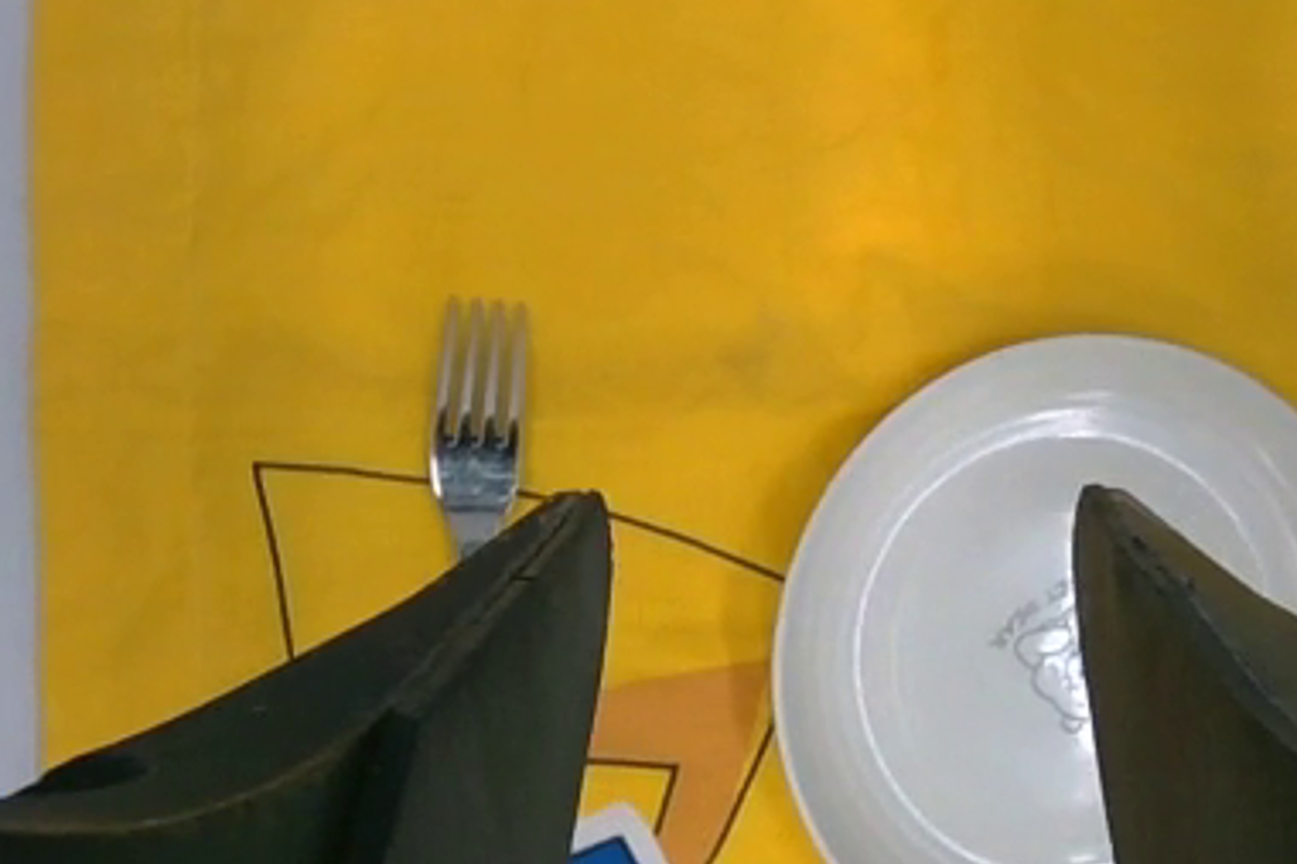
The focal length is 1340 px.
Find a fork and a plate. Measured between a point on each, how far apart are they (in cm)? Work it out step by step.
Fork: at (476, 445), depth ≈ 38.6 cm
Plate: at (930, 677), depth ≈ 40.9 cm
Offset in the image plane ≈ 15.2 cm
Depth offset = 40.9 − 38.6 = 2.3 cm
Total distance = √(offset in the image plane² + depth offset²) = √(15.2² + 2.3²) = 15.4 cm
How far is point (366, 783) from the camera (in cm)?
7.7
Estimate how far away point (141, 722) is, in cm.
37.5
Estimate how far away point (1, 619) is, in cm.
37.0
